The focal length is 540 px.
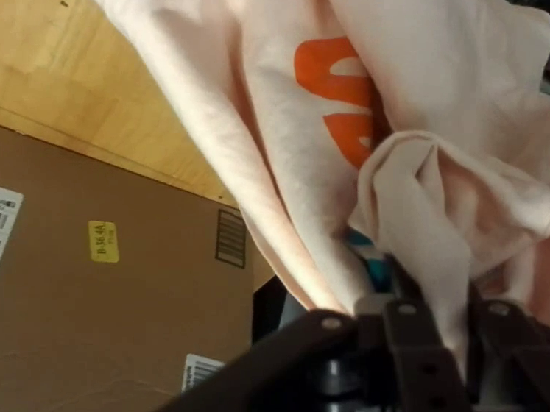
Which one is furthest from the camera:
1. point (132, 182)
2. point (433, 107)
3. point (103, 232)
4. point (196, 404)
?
point (132, 182)

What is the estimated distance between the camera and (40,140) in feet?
1.973

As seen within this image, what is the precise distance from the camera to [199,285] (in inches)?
22.82

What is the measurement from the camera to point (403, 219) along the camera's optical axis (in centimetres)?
14.8

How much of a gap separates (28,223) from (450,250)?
0.474 metres

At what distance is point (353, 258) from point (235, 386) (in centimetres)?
7.4

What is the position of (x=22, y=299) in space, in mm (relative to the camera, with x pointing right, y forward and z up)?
(-212, 478, -79)

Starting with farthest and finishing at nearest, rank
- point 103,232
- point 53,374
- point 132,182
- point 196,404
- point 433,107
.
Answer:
point 132,182 → point 103,232 → point 53,374 → point 433,107 → point 196,404

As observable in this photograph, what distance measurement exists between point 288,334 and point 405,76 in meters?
0.102

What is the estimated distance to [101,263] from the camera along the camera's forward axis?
537 mm

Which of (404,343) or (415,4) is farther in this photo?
(415,4)

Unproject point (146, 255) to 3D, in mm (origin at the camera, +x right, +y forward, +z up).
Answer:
(-131, 571, -51)

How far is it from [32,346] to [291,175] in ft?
1.206

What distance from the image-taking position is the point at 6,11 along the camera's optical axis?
49.4 centimetres

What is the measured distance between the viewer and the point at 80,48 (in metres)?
0.520

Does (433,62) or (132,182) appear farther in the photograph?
(132,182)

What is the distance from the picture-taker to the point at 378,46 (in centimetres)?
17.9

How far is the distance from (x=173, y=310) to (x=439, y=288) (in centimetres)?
43.6

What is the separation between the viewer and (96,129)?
1.946ft

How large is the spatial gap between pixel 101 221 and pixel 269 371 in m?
0.500

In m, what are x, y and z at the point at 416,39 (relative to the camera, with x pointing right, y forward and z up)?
(0.048, 0.179, 0.056)

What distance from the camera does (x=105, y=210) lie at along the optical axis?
0.583m

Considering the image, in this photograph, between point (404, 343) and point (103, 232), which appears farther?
point (103, 232)
